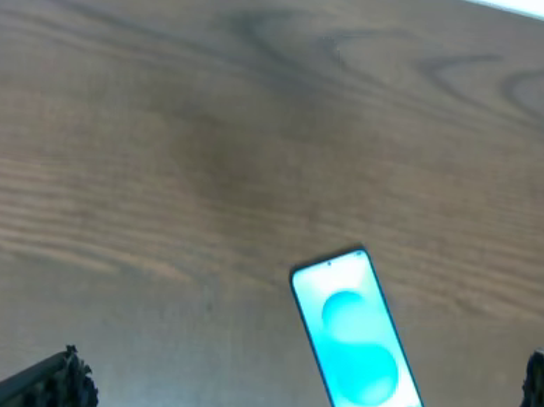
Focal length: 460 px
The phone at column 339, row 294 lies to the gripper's right.
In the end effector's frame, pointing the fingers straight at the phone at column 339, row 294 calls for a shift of 23 millimetres right and 157 millimetres down.
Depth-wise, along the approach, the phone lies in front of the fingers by 258 millimetres.
